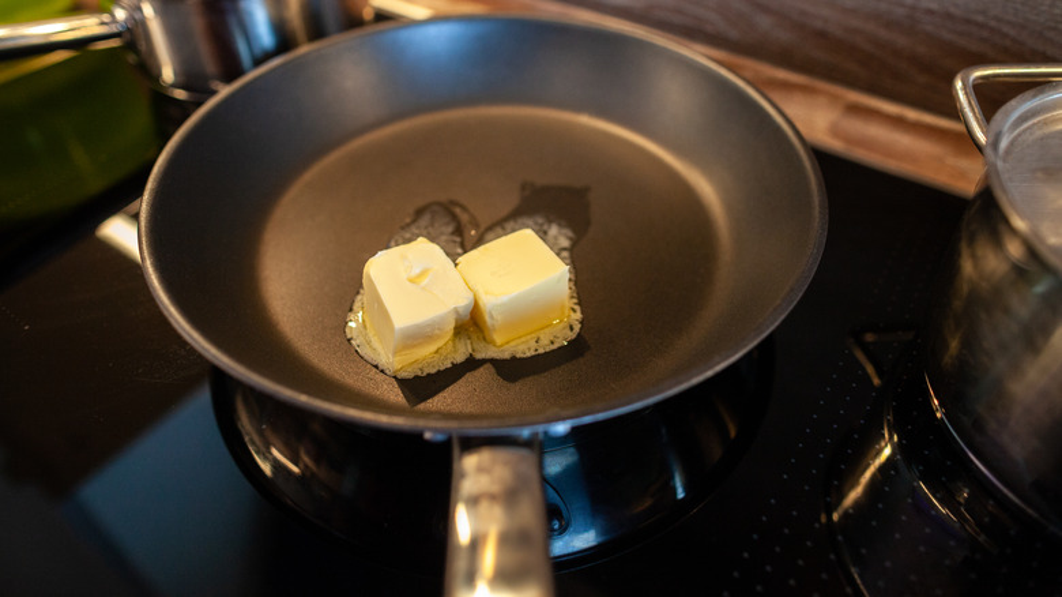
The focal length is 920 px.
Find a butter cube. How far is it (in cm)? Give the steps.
Pixel: (413, 300)
Opposite edges: (405, 365), (421, 239)
Apparent size = √((421 − 405)² + (365 − 239)²) = 127 px
Real size ≈ 4.4 cm
Depth = focal length × real size ÷ apparent size = 920 × 4.4 ÷ 127 = 31.9 cm
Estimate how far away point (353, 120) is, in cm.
42.4
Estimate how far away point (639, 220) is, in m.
0.385
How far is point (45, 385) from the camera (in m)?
0.334
